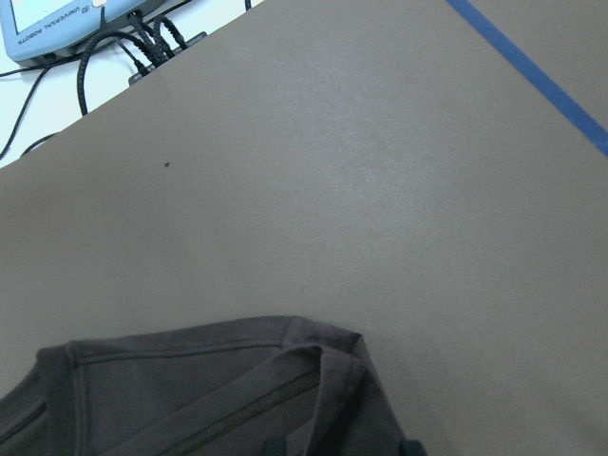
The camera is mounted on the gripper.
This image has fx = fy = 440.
[request] How far is the surface at [565, 210] located from the surface at [362, 272]?
[reply] roughly 4.3 inches
[request] Can you tell how far the surface at [362, 272] is from the camera?
[reply] Looks like 9.4 inches.
[request] Estimate the camera's range to the surface at [212, 270].
[reply] Depth: 10.2 inches.
[request] I'm wondering how far the surface at [57, 368] is from the surface at [287, 190].
[reply] Estimated: 6.8 inches.
[request] Can you tell me whether the surface at [466, 65] or the surface at [565, 210] is closer to the camera?
[reply] Should be the surface at [565, 210].
[request] What is the depth value of the surface at [57, 368]?
[reply] Roughly 10.2 inches from the viewpoint.
[request] Give me the range from the camera to the surface at [287, 190].
[reply] The depth is 10.5 inches.
